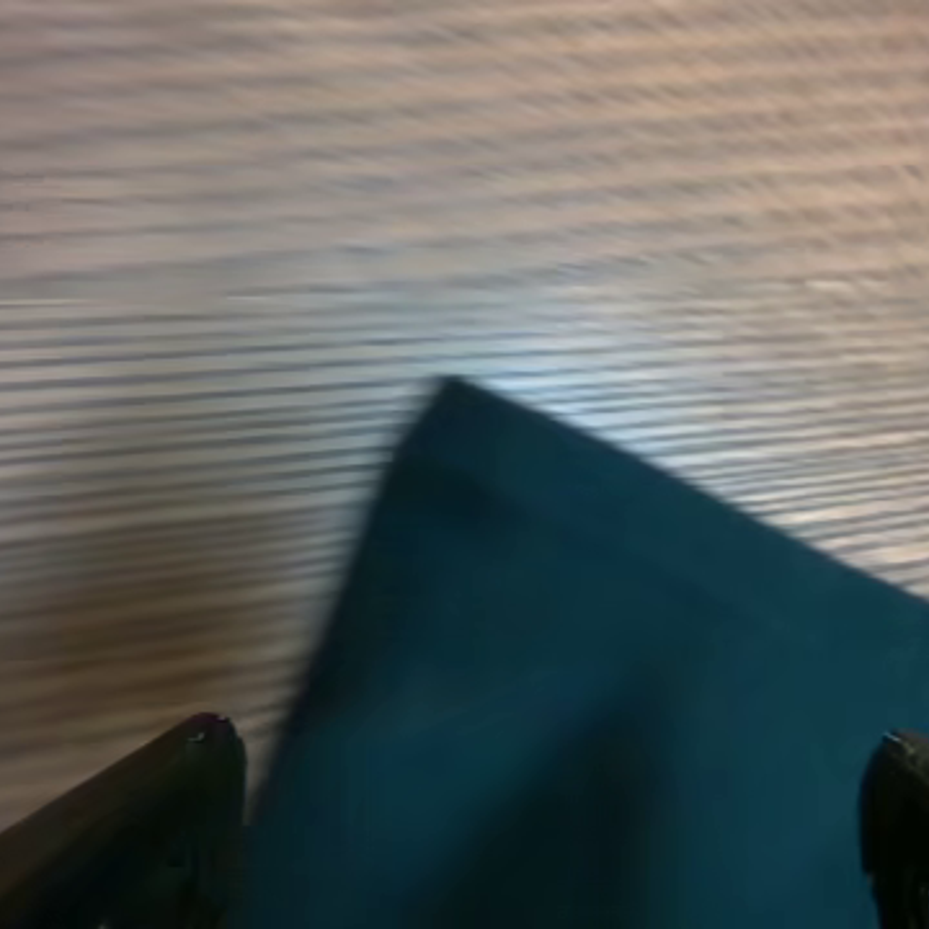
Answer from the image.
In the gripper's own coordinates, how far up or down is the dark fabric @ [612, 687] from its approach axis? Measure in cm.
Down: 2.7 cm
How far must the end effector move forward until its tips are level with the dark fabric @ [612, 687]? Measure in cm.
Approximately 4.4 cm
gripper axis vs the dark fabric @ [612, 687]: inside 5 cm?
Yes
